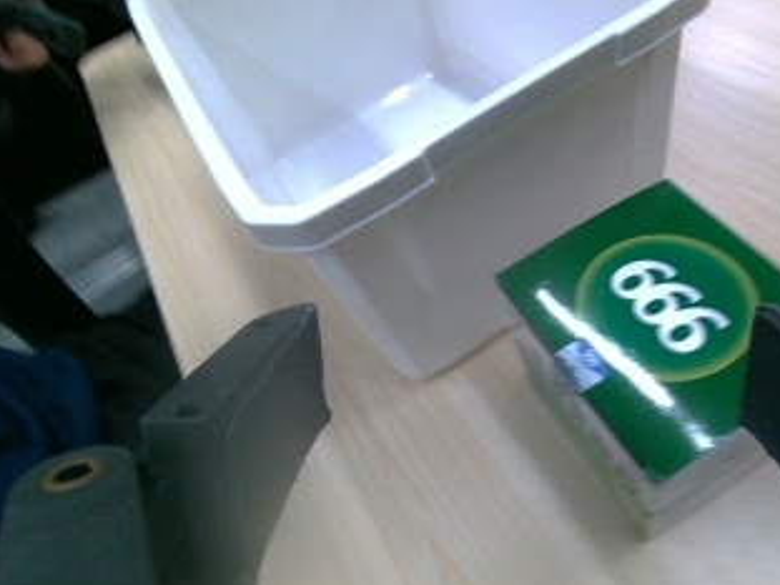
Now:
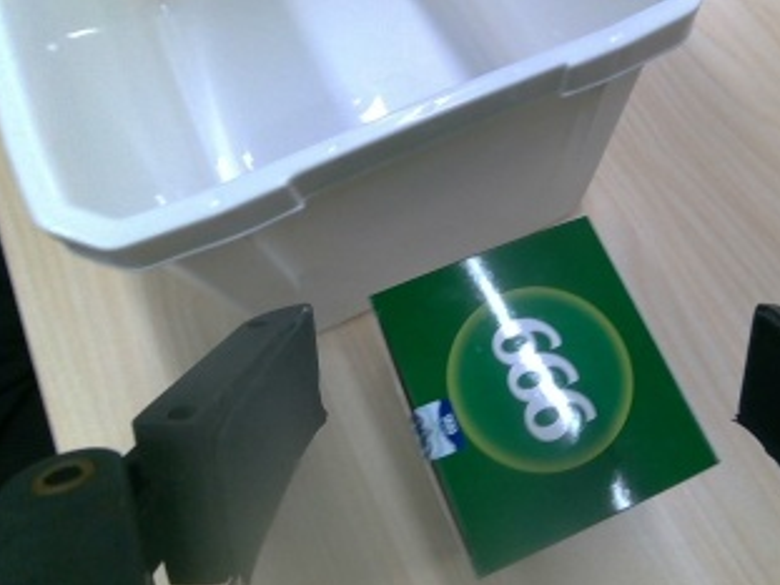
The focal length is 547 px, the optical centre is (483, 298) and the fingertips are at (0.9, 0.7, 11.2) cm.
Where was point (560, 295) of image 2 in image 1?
[663, 237]
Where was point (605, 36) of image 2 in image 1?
[641, 10]
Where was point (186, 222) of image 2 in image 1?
[348, 195]
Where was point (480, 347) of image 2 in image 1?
[601, 291]
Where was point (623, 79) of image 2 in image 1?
[666, 44]
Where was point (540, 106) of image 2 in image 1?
[603, 82]
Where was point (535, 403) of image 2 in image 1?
[666, 324]
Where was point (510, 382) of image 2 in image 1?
[638, 312]
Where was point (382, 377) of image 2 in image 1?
[514, 398]
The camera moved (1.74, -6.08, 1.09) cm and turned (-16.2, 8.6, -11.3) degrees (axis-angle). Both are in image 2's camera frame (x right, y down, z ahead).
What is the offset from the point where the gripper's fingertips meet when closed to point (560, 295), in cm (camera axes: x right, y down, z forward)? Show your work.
In image 1: (663, 237)
Lens distortion: small
Corrected for the turn = (663, 237) rotated by (16.2, -8.6, 11.3) degrees = (608, 108)
Parallax in y = 108 - 295 = -187 px
Pixels from centre = 108 - 298 = -190 px
Depth = (focal length · move down - pixels from centre · move ahead) / parallax = (547 · (-6.08) - (-190) · 1.09) / (-187) = (-3325.76 - (-207.1)) / (-187) = -3118.66 / (-187) = 16.7 cm
Right of the camera = (x - centre x) · depth / focal length = (560 - 483) · 16.7 / 547 = 2.4 cm
Down from the camera = (y - centre y) · depth / focal length = (295 - 298) · 16.7 / 547 = -0.1 cm
Offset = (right, down, depth) - fingertips = (2.4, -0.1, 16.7) - (0.9, 0.7, 11.2) = (1.5, -0.8, 5.5) cm
Would closing now pinch that exact spot? no
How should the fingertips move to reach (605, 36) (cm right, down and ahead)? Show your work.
In image 1: (641, 10)
Lens distortion: small
Corrected for the turn = (641, 10) rotated by (16.2, -8.6, 11.3) degrees = (657, -170)
Parallax in y = -170 - 36 = -206 px
Pixels from centre = -170 - 298 = -468 px
Depth = (focal length · move down - pixels from centre · move ahead) / parallax = (547 · (-6.08) - (-468) · 1.09) / (-206) = (-3325.76 - (-510.12)) / (-206) = -2815.64 / (-206) = 13.7 cm
Right of the camera = (x - centre x) · depth / focal length = (605 - 483) · 13.7 / 547 = 3.1 cm
Down from the camera = (y - centre y) · depth / focal length = (36 - 298) · 13.7 / 547 = -6.6 cm
Offset = (right, down, depth) - fingertips = (3.1, -6.6, 13.7) - (0.9, 0.7, 11.2) = (2.2, -7.3, 2.5) cm
Would closing now pinch that exact spot? no
